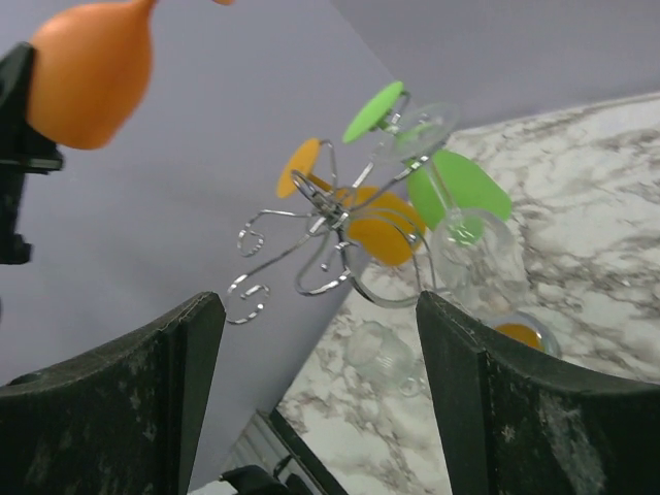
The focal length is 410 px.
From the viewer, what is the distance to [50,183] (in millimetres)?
593

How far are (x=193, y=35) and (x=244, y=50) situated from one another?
0.295ft

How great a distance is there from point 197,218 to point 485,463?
0.688m

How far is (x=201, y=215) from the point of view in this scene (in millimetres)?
710

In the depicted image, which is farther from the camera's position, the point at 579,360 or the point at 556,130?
the point at 556,130

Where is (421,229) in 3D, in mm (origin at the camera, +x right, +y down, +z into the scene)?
(103, -25, 471)

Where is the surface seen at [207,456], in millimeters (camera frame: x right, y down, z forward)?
(-240, 394, 767)

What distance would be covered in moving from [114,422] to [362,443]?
572mm

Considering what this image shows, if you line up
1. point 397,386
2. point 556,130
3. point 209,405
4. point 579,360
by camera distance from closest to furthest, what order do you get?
point 579,360
point 397,386
point 556,130
point 209,405

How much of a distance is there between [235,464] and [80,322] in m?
0.381

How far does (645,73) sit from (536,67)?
0.498ft

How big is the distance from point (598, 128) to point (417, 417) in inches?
20.46

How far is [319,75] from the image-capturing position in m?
0.798

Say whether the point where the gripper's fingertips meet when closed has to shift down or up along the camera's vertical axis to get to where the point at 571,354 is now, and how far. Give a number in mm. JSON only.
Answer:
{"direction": "down", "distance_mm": 99}

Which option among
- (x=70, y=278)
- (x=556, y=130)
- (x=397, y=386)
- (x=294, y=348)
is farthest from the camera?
(x=294, y=348)

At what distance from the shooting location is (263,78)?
74.1 centimetres

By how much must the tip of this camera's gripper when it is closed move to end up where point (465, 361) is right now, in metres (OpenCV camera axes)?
(0.037, 0.007, -0.055)

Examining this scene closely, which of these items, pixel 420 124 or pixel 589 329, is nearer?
pixel 420 124

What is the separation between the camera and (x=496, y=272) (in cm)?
30.5

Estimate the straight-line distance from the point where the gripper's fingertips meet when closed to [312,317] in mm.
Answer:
712

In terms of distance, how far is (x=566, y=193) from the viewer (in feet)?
1.943

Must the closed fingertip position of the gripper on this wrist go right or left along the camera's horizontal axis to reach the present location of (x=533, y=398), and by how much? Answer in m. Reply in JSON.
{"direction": "right", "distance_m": 0.037}

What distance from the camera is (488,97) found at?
788 millimetres

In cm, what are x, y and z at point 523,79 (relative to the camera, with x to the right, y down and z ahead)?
(33.6, -30.1, 70.7)

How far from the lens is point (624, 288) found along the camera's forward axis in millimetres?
458

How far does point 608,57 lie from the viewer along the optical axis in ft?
1.929
